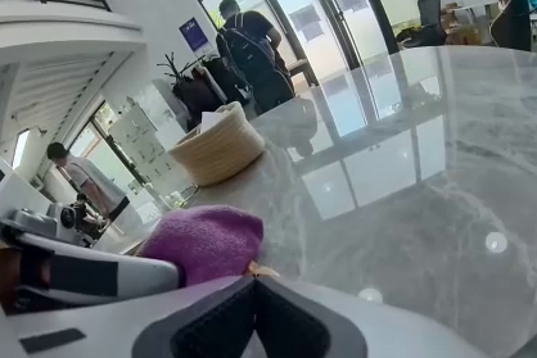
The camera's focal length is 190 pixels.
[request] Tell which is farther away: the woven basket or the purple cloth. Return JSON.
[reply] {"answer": "woven basket"}
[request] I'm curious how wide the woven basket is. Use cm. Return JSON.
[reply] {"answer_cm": 8.1}
